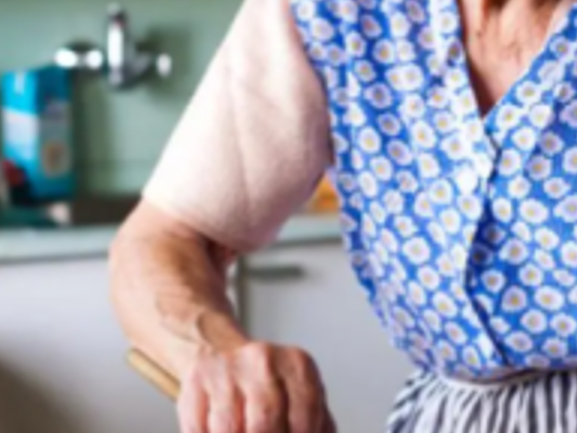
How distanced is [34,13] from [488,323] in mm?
2262

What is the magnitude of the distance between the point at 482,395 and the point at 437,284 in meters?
0.13

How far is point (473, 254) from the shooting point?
4.25ft

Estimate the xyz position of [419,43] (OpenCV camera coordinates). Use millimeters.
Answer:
(98, -129, 1327)

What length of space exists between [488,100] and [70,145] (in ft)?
7.12

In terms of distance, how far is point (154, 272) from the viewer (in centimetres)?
130

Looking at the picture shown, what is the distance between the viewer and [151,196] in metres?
1.37

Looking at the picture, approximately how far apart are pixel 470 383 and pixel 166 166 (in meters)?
0.29

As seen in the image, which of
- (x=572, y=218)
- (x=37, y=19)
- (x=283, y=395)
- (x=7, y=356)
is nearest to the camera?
(x=283, y=395)

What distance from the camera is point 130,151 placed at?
3.55 m

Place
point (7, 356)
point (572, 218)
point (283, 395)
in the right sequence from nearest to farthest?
point (283, 395) → point (572, 218) → point (7, 356)

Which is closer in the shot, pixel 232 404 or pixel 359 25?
pixel 232 404

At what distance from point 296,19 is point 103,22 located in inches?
86.7

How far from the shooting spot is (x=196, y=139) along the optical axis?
1359mm

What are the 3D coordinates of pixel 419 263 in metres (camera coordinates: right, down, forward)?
(0.10, 0.03, 1.33)

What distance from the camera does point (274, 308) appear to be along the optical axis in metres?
3.00

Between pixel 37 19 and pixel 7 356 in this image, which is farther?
pixel 37 19

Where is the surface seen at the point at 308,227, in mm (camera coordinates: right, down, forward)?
(33, 17, 3000)

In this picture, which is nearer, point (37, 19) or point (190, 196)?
point (190, 196)

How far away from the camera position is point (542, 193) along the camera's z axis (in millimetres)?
1275

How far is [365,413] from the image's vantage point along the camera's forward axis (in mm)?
3066

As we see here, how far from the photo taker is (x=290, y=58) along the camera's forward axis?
1.34 metres

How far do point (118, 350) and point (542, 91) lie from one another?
1.72 meters
